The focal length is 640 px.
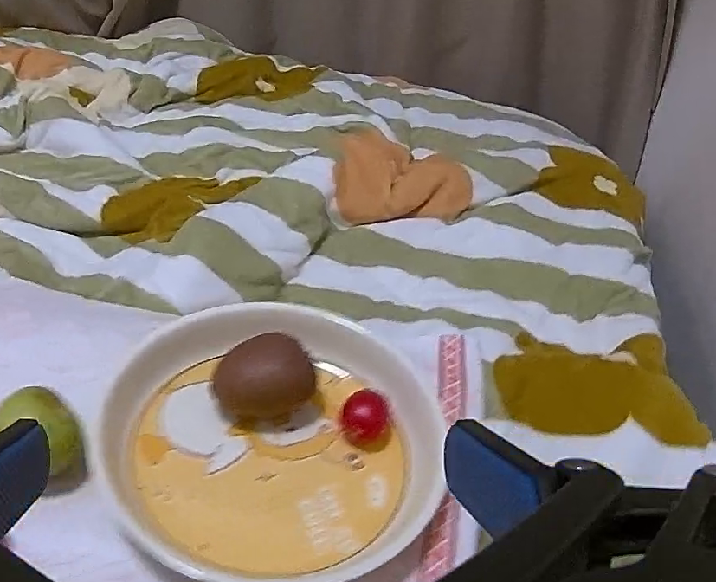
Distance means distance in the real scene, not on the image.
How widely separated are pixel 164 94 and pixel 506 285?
710mm

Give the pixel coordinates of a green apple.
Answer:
[48,429]

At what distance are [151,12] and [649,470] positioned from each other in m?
1.399

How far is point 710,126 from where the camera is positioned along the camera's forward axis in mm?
999

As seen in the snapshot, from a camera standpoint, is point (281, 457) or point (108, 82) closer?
point (281, 457)

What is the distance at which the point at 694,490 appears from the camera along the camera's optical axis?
8.2cm

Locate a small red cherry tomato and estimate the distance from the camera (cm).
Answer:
(364, 415), 37.6 cm

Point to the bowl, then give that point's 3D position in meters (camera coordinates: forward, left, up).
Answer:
(138, 382), at (0.375, 0.132, -0.056)

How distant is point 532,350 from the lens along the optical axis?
27.57 inches

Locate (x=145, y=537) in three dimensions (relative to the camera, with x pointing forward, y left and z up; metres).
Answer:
(0.284, 0.099, -0.120)

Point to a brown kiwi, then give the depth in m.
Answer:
(263, 387), 0.370 m

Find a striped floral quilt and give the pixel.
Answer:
[233, 192]

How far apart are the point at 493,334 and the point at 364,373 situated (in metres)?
0.309

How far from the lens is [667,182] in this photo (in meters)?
1.167

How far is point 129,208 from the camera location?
32.38 inches

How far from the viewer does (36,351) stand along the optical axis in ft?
1.323

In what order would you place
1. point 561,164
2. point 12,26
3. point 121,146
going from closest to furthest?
point 121,146 → point 561,164 → point 12,26

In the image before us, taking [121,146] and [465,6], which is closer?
[121,146]

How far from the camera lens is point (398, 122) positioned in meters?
1.136

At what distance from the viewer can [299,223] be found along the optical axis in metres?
0.839

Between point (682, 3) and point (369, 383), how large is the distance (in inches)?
45.02

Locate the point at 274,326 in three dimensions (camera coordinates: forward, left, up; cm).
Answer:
(42.3, 5.4, -2.3)
